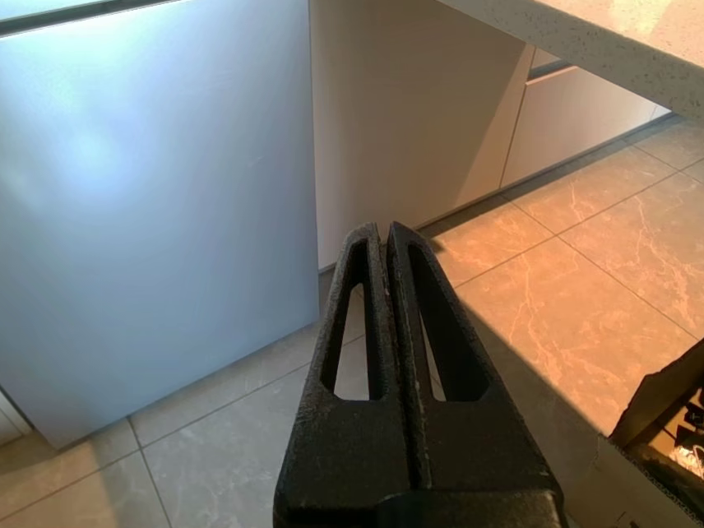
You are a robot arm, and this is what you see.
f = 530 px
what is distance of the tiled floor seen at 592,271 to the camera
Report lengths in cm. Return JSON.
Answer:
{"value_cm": 140.6}
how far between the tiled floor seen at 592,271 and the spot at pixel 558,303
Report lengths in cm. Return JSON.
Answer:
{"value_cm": 15.8}
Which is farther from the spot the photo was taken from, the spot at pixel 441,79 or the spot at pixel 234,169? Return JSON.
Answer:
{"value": "spot at pixel 441,79"}
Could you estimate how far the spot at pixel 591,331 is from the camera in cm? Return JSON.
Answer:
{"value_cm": 127.2}
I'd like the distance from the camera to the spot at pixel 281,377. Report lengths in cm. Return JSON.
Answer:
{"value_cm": 118.1}
